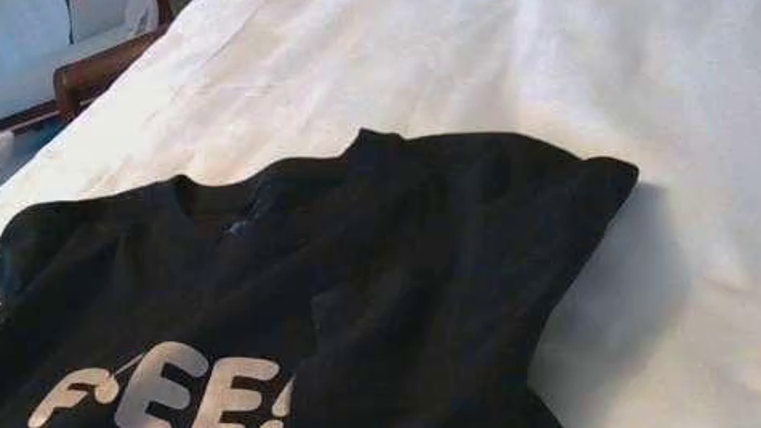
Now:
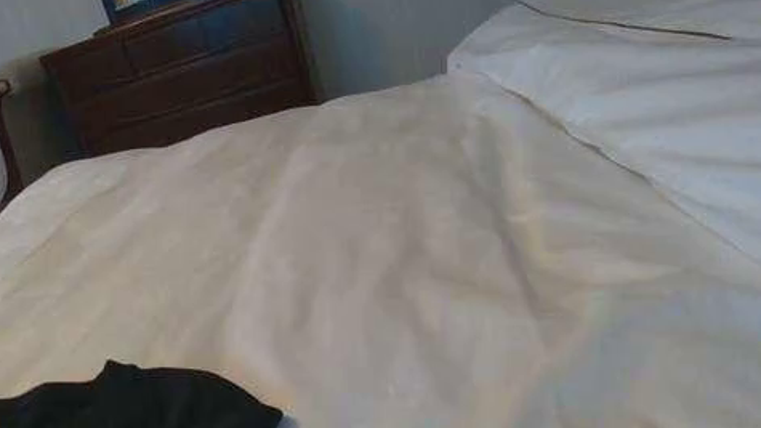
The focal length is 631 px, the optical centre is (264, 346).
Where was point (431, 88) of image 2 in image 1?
out of view
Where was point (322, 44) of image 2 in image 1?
out of view
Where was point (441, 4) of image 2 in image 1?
out of view
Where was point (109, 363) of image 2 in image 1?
[363, 132]
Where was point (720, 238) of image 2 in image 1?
out of view
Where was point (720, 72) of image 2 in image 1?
out of view
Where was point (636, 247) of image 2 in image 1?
out of view
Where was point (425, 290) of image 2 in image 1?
out of view
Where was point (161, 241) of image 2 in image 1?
[381, 16]
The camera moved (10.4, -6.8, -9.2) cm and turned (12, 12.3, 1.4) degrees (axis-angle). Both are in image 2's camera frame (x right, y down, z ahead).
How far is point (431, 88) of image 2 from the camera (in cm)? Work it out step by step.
Match in image 1: out of view, so can't triangulate
Estimated depth ≈ 122.3 cm
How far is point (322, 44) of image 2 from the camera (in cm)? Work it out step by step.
Match in image 1: out of view, so can't triangulate
Estimated depth ≈ 310.8 cm
